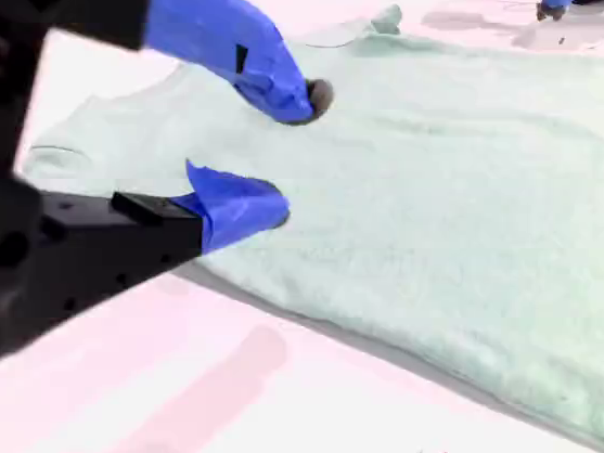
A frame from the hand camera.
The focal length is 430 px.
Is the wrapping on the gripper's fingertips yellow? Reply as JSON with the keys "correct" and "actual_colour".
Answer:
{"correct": false, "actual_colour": "blue"}
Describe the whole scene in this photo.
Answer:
A pale green garment that looks like a shirt is spread out on a bright white surface with faint pinkish shadows. A black gripper with blue-wrapped fingertips reaches in over it from the left. A small part of something dark and blue shows at the top right edge.
closer to camera: the shirt at (484, 214) or the point at (54, 154)?
Answer:
shirt
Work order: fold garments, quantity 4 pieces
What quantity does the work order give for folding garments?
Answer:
4 pieces
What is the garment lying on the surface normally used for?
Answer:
It is normally worn on the upper body as clothing.
